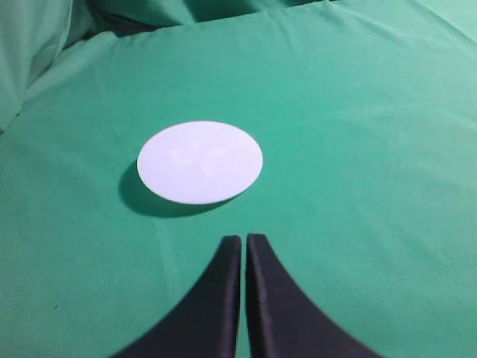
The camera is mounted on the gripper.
sideways move to the round white plate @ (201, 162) = Left 3.9 cm.
